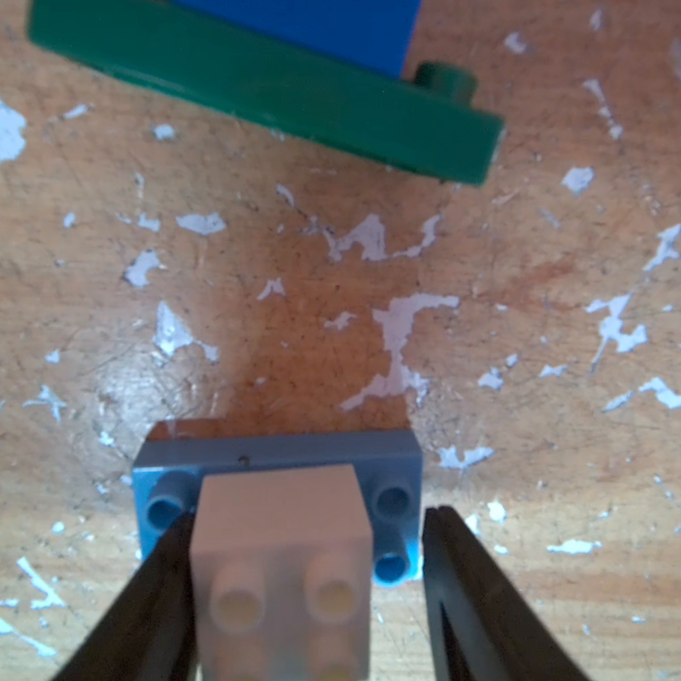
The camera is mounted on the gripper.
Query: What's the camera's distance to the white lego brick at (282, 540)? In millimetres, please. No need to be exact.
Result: 77
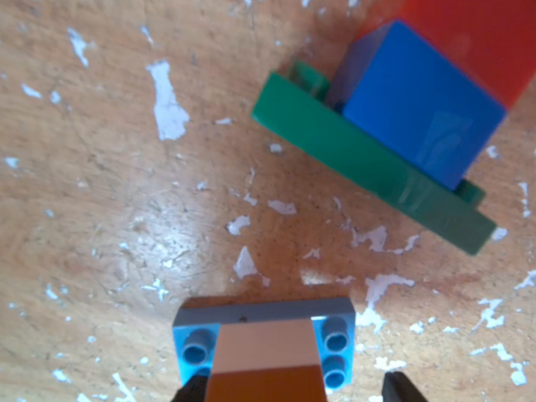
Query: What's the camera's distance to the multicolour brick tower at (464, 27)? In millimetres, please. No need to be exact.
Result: 58
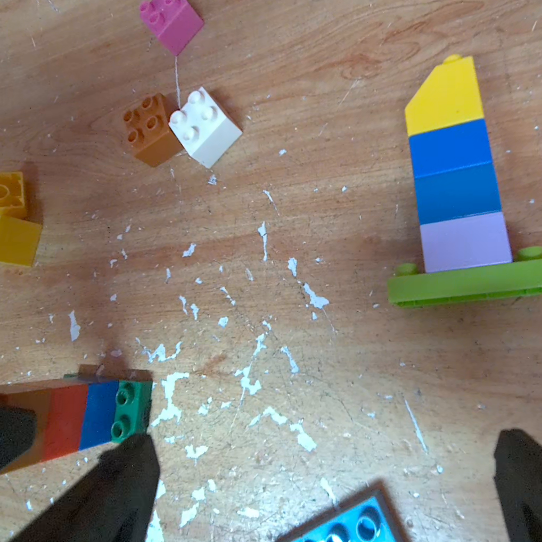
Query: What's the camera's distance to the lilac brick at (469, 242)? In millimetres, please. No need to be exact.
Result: 143
